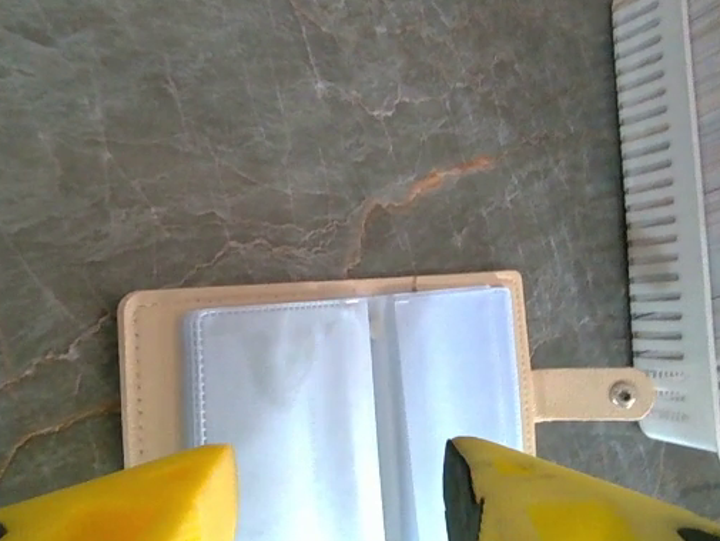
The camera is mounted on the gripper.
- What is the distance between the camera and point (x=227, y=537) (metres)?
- 0.090 m
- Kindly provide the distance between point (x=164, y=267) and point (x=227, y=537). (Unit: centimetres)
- 7.2 cm
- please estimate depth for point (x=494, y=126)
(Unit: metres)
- 0.238 m
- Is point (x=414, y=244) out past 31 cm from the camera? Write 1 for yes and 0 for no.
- 0
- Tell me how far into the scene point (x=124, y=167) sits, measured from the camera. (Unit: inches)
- 5.3 in
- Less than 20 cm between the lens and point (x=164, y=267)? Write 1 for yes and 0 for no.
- 1
